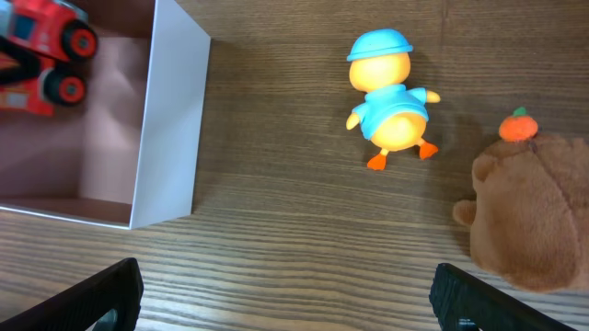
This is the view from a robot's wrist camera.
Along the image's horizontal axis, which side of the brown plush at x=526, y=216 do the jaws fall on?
Left

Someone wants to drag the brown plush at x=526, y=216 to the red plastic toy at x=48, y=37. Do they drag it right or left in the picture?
Left

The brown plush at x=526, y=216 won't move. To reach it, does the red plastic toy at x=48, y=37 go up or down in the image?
Down

